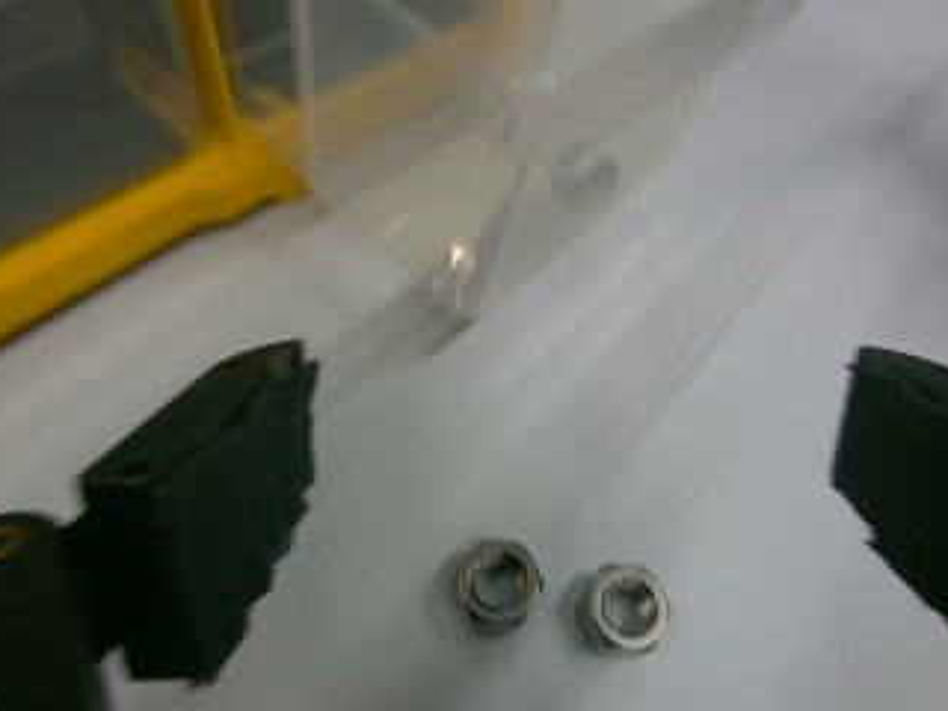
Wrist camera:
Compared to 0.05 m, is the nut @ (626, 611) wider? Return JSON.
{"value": false}
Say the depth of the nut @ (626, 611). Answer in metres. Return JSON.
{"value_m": 0.172}
